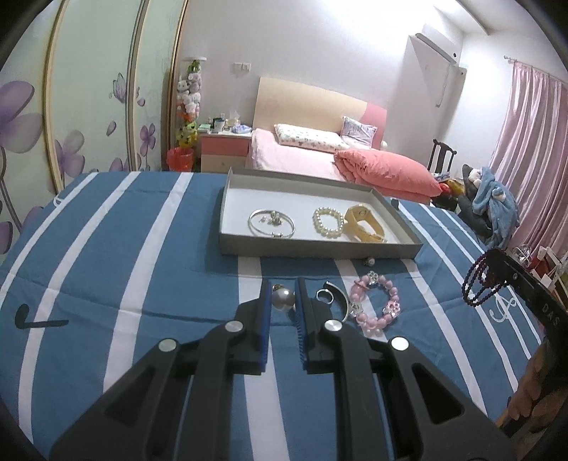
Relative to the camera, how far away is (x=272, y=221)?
13.35 inches

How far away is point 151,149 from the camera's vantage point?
1.55m

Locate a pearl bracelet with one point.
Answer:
[328,221]

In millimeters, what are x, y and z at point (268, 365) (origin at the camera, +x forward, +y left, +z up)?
(169, 14, -120)

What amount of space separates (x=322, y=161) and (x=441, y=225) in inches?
48.90

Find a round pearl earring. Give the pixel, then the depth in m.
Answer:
(283, 300), 0.115 m

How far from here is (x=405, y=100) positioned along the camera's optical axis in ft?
6.69

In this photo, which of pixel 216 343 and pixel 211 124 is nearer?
pixel 216 343

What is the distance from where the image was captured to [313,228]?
1.145ft

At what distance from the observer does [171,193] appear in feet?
1.17

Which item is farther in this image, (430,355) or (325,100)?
(325,100)

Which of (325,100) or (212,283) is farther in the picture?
(325,100)

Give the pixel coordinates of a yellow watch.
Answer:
[364, 223]

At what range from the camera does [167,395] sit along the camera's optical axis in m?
0.04

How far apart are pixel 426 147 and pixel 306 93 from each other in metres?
1.92

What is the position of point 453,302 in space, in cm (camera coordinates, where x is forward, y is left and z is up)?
(26.5, -28.2, -11.8)

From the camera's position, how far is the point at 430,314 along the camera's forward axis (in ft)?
0.80

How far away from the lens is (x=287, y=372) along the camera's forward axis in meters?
0.17

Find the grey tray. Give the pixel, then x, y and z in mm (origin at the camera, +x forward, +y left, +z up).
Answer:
(316, 249), at (281, -43, -24)

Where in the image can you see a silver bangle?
(272, 221)

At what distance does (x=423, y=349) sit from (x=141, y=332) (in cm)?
31.3

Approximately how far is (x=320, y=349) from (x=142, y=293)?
0.684 ft

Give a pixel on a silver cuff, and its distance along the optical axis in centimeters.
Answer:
(339, 298), 24.6 centimeters
